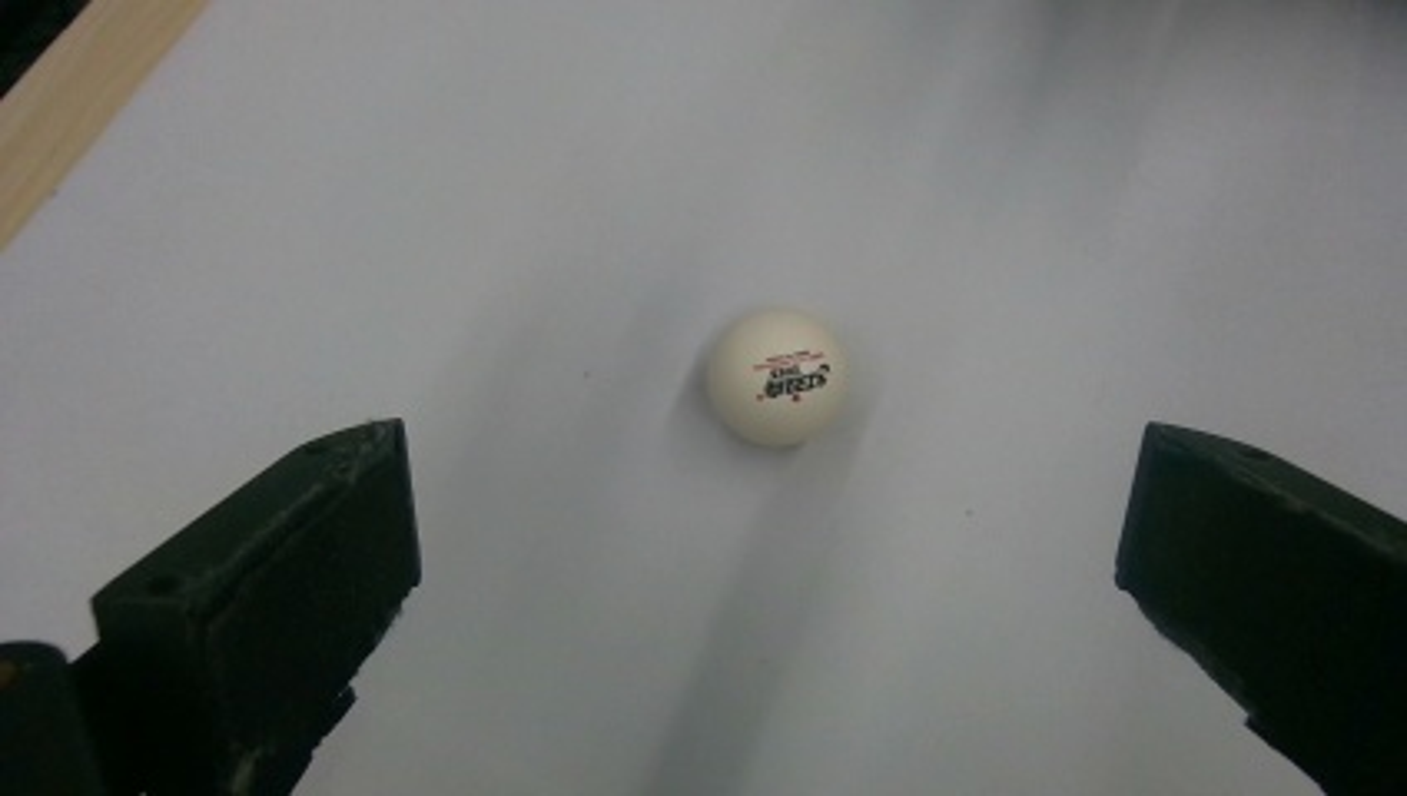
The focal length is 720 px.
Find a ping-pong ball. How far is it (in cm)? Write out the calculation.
Position in the image: (778, 376)
Endpoints: (715, 409), (836, 348)
Size in pixels = √((836 − 715)² + (409 − 348)²) = 136 px
Real size ≈ 3.7 cm
Distance = focal length × real size ÷ size in pixels = 720 × 3.7 ÷ 136 = 19.6 cm
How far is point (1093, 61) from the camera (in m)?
0.264
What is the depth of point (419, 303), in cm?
25.8
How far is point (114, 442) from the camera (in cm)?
25.2
